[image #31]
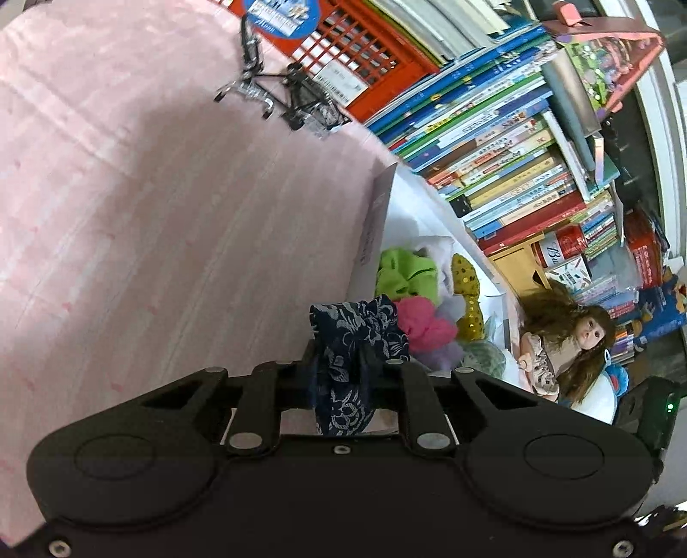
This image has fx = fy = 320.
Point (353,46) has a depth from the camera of 32cm.
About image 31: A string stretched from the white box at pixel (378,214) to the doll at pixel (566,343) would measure 53cm.
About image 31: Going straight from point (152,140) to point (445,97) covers 36cm.
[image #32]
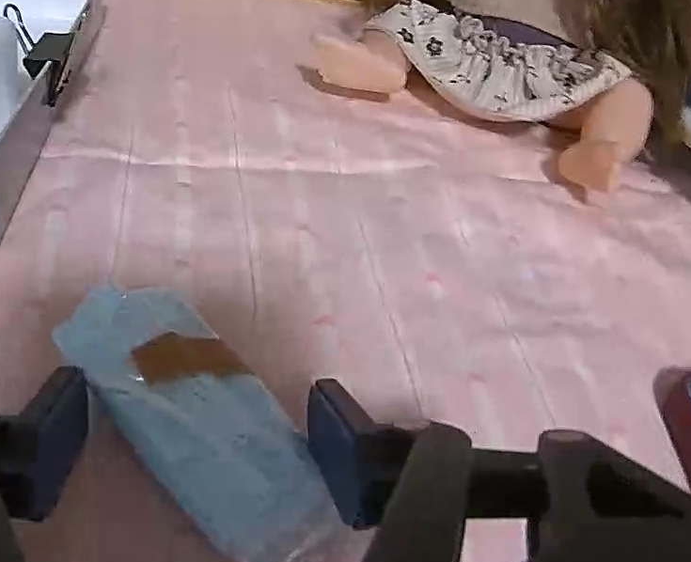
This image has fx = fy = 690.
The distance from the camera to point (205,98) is 32cm.
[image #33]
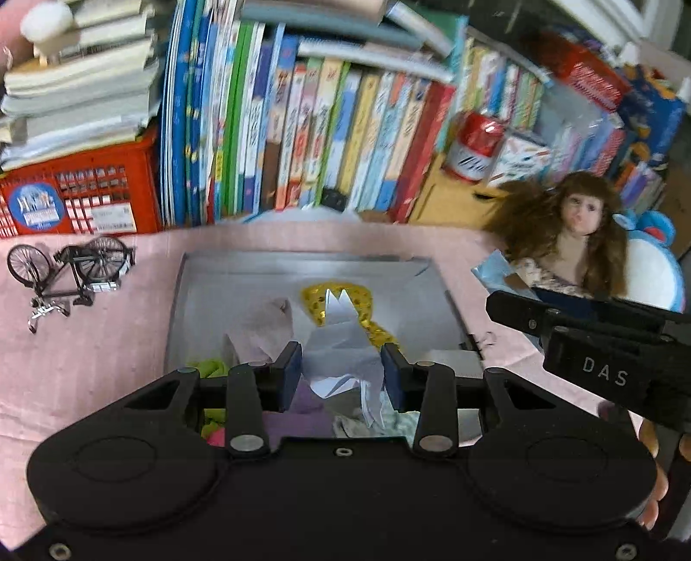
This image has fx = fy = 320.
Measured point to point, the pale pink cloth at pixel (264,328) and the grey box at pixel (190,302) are 12cm apart.
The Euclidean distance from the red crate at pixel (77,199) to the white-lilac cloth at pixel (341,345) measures 38cm.
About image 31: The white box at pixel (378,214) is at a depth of 31cm.
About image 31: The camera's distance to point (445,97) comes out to 37cm.
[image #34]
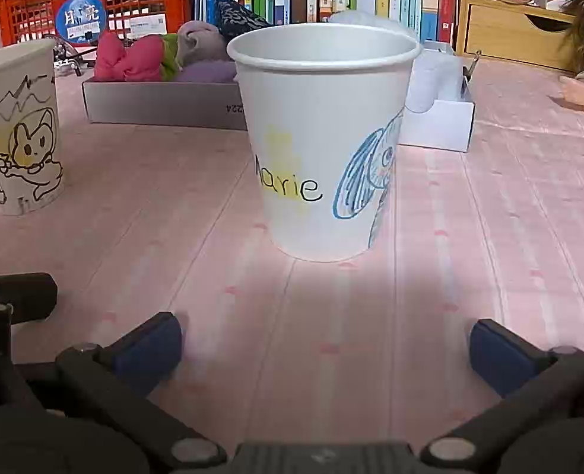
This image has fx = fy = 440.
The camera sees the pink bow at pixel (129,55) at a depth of 30cm.
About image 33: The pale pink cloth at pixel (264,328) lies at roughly 25cm from the camera.
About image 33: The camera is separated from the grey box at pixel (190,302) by 31cm.
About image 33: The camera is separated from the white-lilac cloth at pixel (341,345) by 15cm.
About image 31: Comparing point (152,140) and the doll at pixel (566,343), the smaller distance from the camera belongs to point (152,140).
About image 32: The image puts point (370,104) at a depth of 35cm.
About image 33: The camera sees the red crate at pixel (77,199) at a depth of 29cm.
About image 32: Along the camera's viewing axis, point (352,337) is 22cm out.
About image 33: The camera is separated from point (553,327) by 12cm.
